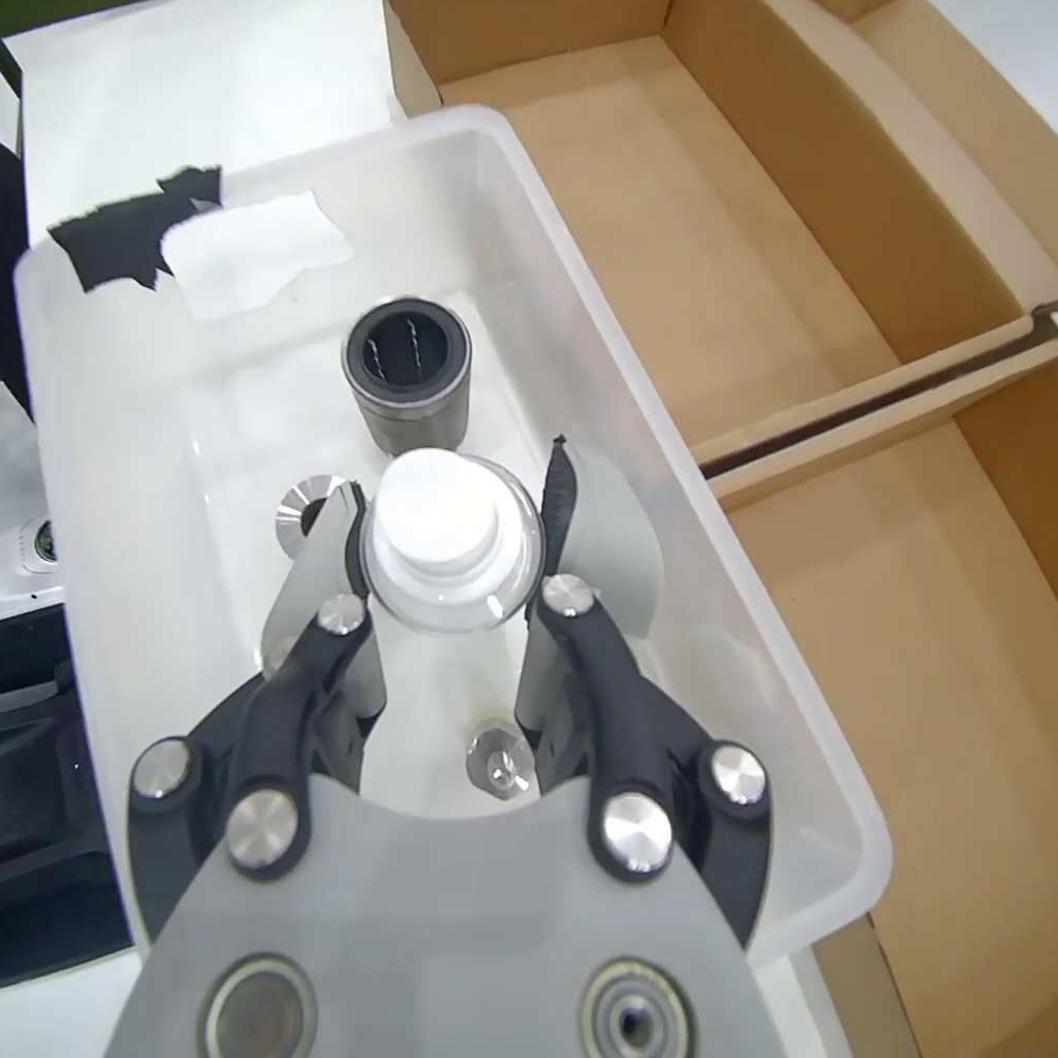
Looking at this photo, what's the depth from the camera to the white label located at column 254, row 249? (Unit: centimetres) 22.1 centimetres.
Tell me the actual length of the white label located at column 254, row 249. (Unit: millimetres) 74 millimetres.
